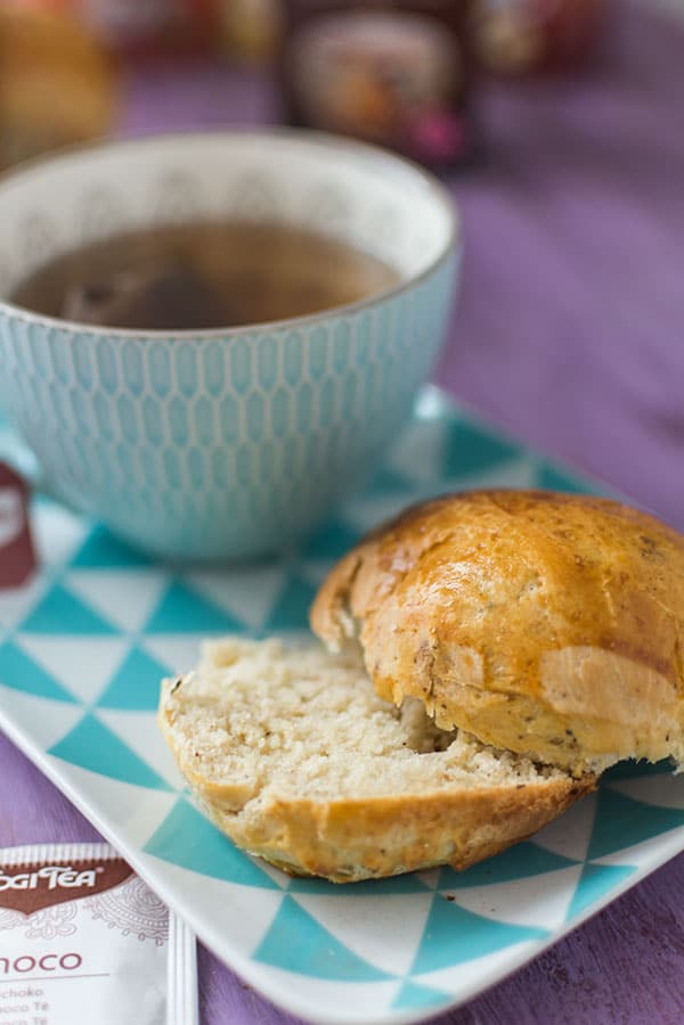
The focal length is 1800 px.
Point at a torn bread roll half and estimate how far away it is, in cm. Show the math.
Location: (344, 769)
Edge pixels: (160, 711), (539, 827)
Size in pixels = √((539 - 160)² + (827 - 711)²) = 396 px
Real size ≈ 7.8 cm
Depth = focal length · real size / size in pixels = 1800 · 7.8 / 396 = 35.5 cm
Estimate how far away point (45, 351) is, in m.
0.408
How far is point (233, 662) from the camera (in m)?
0.399
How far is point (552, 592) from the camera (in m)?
0.354
